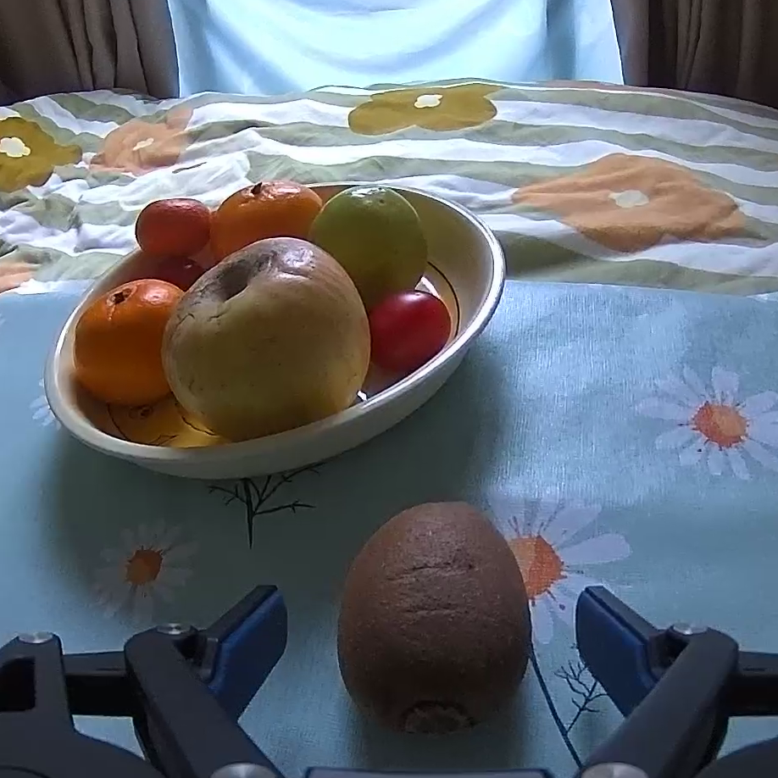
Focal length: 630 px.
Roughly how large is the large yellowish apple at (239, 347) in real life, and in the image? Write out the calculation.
Physical size ≈ 6.9 cm
Edges: (165, 374), (363, 304)
Size in pixels = √((363 − 165)² + (374 − 304)²) = 210 px
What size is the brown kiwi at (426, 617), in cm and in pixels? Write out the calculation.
Physical size ≈ 3.9 cm
Edges: (339, 617), (529, 617)
Size in pixels = 529 − 339 = 190 px
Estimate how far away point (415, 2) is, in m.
1.22
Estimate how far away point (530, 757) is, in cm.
14.9
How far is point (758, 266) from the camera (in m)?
0.59
